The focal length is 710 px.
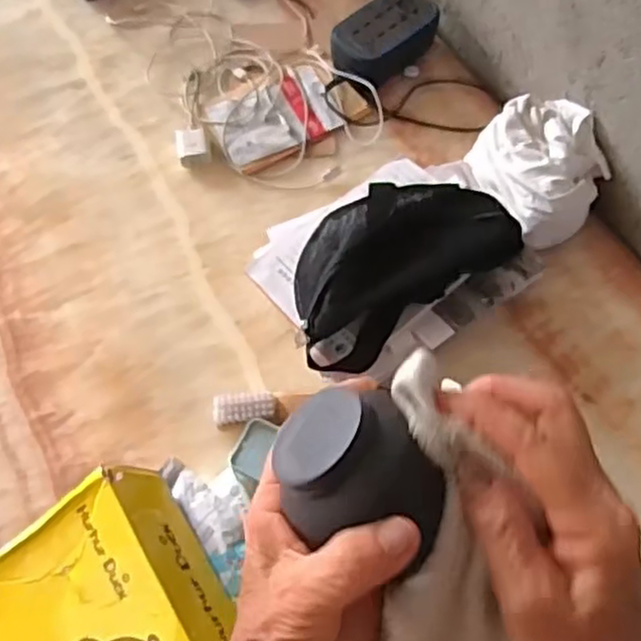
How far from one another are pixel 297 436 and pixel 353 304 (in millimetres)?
514

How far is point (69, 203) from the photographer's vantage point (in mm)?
960

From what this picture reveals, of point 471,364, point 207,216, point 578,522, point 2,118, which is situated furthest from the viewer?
point 2,118

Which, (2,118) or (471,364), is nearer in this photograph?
(471,364)

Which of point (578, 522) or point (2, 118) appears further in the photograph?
point (2, 118)

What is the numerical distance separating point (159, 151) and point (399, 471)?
2.686 feet

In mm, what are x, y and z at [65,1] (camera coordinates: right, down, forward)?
(-403, -505, 1121)

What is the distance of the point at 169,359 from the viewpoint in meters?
0.845

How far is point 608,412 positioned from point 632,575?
582 millimetres

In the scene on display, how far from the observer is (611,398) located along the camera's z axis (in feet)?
2.639

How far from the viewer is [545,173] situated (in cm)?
83.9

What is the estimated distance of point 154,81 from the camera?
1032 mm

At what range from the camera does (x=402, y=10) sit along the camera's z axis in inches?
38.78

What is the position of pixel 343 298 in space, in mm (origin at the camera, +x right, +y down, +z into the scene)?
(25, -24, 789)

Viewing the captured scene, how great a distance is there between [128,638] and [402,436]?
44.8 centimetres

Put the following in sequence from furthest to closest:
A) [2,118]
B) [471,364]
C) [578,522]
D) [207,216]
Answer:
[2,118] > [207,216] > [471,364] > [578,522]

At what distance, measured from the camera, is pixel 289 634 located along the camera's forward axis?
264 mm

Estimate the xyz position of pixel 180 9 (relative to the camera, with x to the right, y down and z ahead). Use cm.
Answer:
(-21.5, -47.6, 108.9)

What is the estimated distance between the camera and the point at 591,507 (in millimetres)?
255

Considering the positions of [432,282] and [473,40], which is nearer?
[432,282]

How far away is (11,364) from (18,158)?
12.42 inches

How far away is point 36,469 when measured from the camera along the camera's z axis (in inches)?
31.74

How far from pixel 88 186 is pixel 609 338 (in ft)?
2.288
